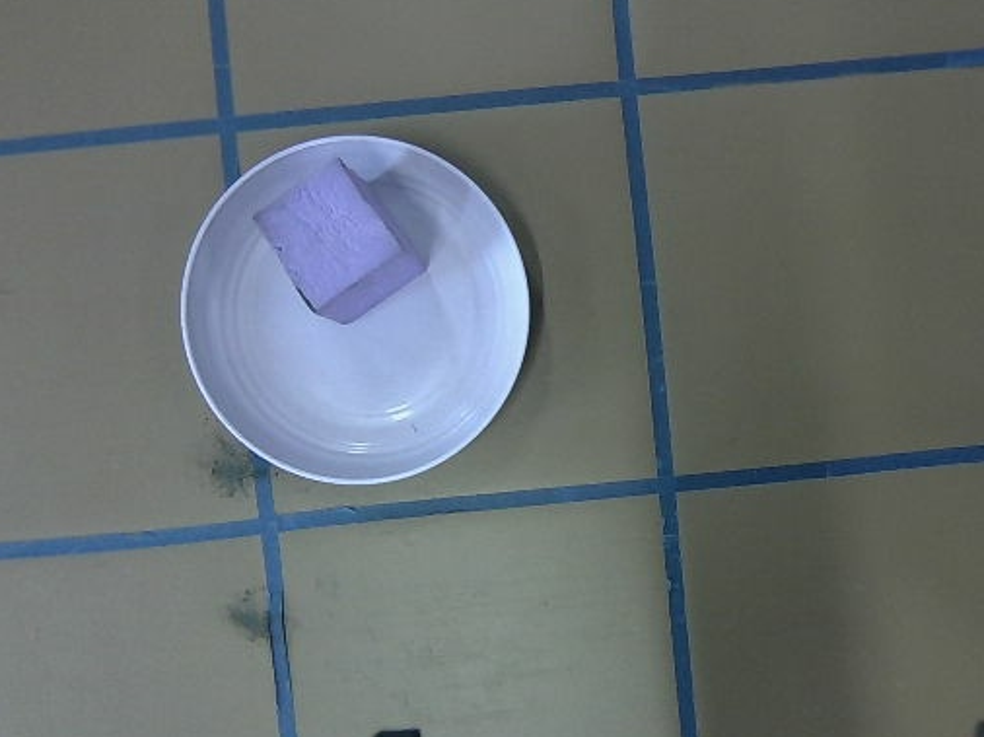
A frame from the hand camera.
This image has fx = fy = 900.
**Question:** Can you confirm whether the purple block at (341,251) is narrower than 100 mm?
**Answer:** Yes

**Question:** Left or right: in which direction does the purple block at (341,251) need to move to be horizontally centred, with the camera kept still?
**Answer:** right

